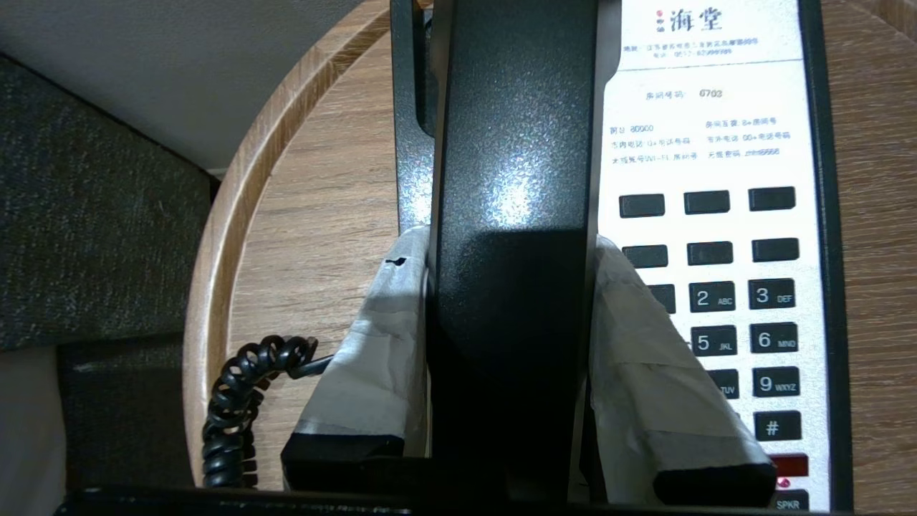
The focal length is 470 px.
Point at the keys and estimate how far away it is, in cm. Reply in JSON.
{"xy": [774, 294], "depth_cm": 15.4}
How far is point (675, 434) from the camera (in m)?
0.071
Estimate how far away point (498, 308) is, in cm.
10.6
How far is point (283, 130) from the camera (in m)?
0.217
